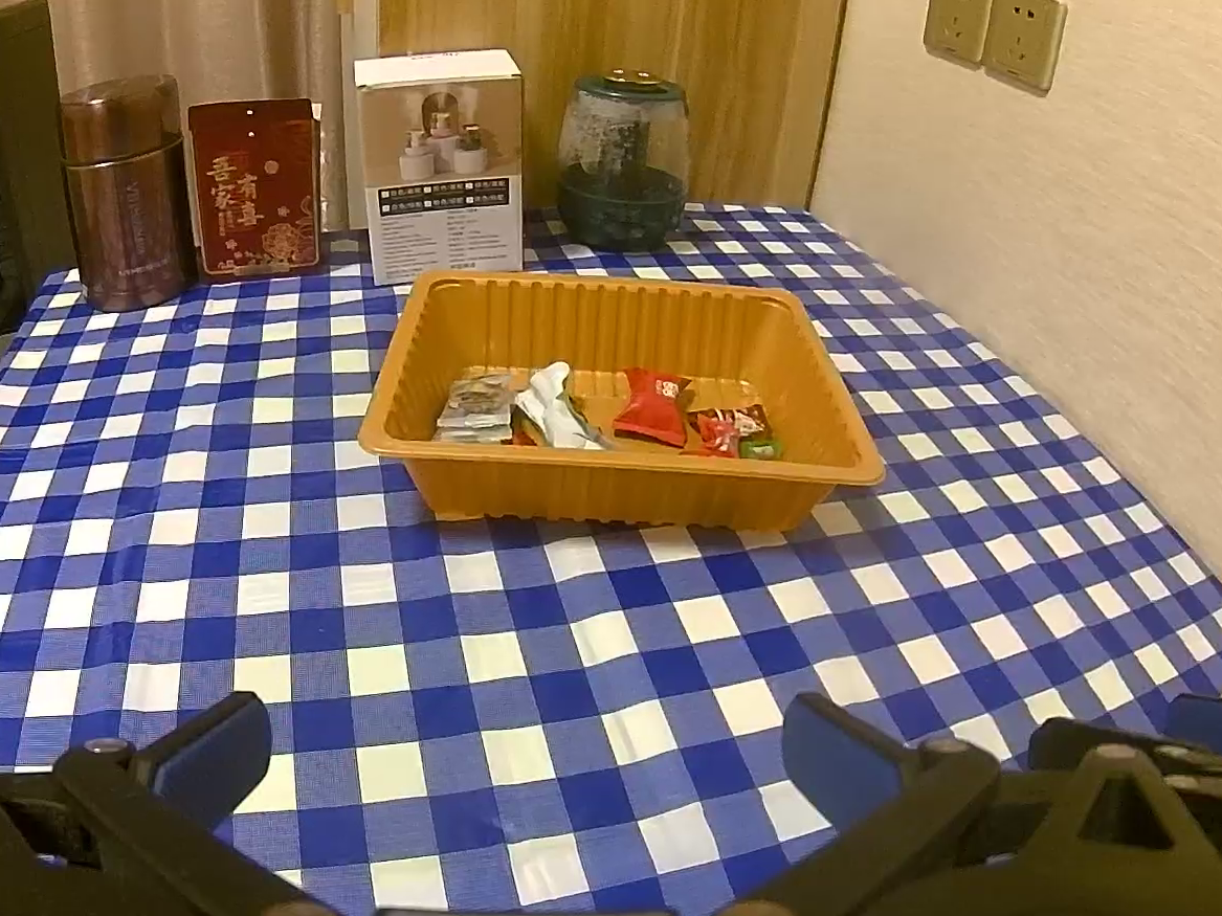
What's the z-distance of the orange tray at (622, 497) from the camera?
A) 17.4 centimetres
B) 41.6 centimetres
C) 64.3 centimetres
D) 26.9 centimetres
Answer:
B
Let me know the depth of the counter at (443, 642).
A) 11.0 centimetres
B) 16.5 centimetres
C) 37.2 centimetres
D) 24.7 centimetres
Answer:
C
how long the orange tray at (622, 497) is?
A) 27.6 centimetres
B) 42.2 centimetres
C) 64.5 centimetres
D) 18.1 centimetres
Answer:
A
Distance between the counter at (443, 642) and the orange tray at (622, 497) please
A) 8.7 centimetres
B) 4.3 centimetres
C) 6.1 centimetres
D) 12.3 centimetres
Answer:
D
